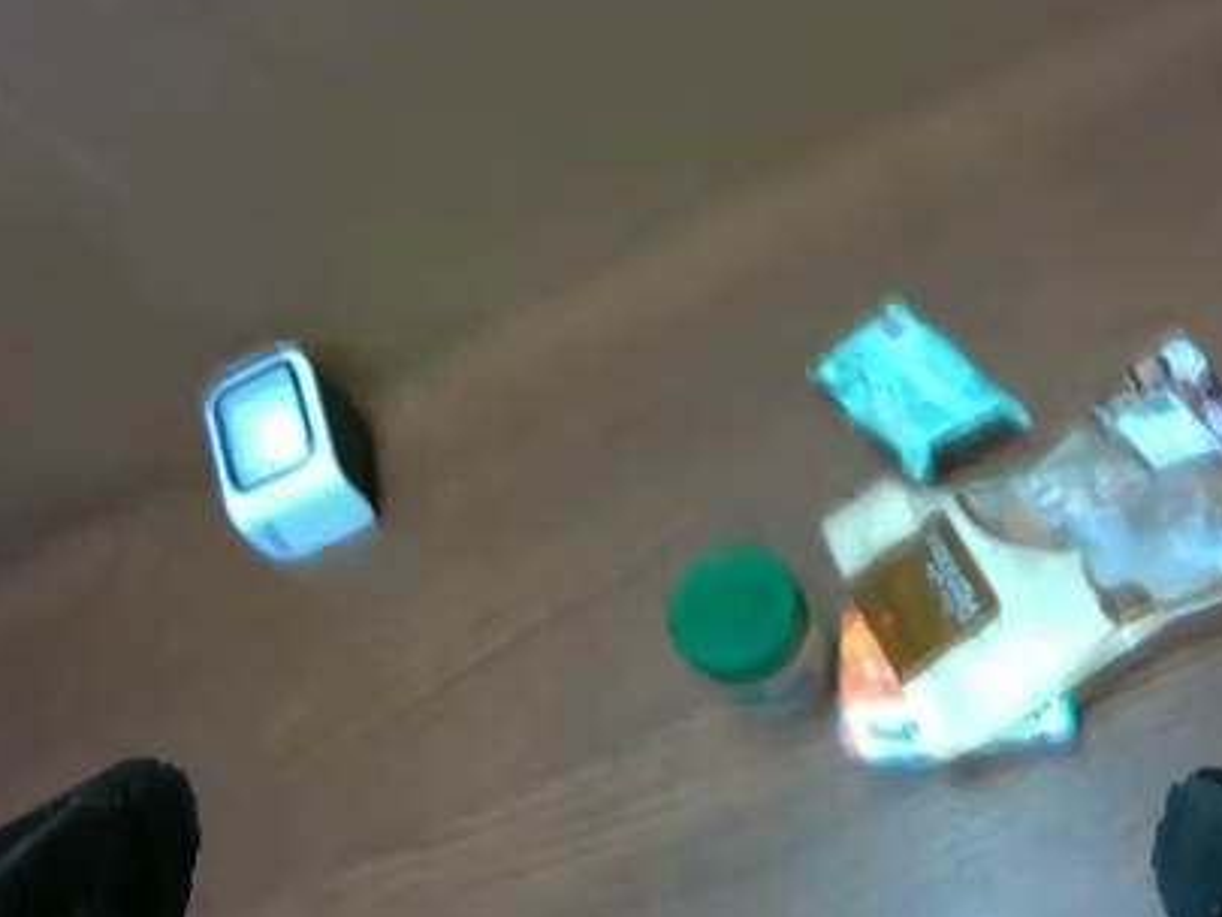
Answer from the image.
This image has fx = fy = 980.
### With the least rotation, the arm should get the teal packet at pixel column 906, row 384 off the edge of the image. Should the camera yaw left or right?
left

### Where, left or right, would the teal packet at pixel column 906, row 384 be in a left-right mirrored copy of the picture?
left

